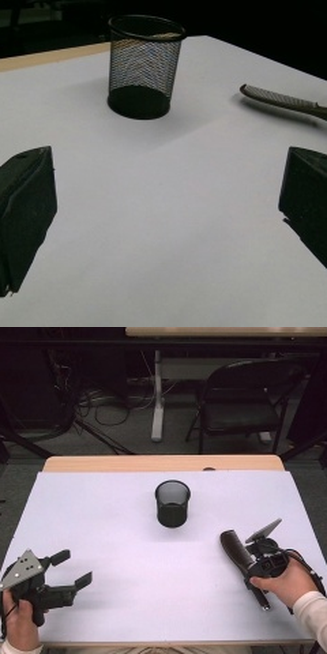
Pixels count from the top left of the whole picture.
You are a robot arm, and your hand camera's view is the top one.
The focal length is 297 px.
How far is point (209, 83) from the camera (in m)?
0.477
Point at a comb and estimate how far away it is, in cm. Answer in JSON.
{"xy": [282, 101], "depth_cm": 40.8}
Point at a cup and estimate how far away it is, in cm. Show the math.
Location: (144, 64)
Endpoints: (109, 67), (176, 67)
Span in the image = 176 - 109 = 67 px
True span ~ 7.7 cm
Depth = focal length * true span / span in the image = 297 * 7.7 / 67 = 34.1 cm
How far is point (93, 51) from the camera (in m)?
0.579
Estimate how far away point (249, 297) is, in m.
0.201
